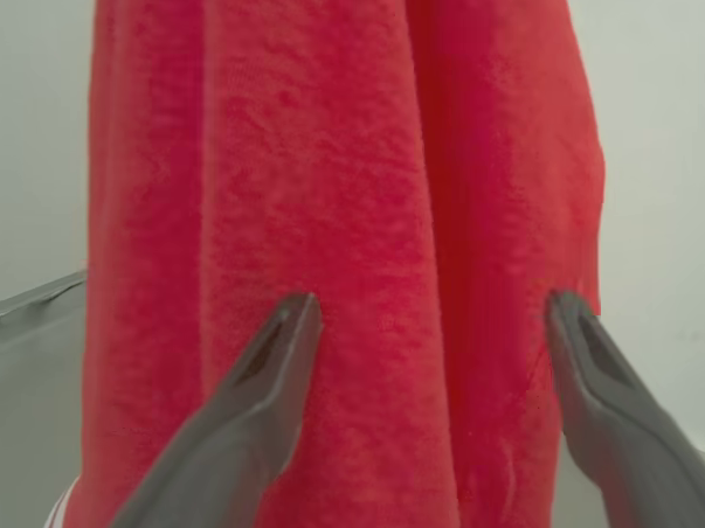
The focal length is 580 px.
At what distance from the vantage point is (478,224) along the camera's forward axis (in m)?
0.153

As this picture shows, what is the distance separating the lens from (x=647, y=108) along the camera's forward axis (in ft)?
1.769

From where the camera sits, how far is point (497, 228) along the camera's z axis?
151 mm

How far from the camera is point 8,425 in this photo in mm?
844

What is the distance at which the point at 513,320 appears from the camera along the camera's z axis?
0.483ft

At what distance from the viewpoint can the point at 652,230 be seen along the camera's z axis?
0.573m

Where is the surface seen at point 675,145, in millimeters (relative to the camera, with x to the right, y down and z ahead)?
(316, -119, 532)

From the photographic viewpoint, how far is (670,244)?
56.5 cm

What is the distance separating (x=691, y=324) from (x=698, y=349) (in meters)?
0.032

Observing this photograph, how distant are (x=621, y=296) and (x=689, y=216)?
0.389ft

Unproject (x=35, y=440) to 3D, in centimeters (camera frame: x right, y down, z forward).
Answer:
(-40.7, 23.1, 81.5)

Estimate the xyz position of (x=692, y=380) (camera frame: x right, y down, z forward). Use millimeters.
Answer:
(384, 131, 597)

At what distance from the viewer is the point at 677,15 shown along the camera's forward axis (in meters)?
0.495

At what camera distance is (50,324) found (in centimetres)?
100.6
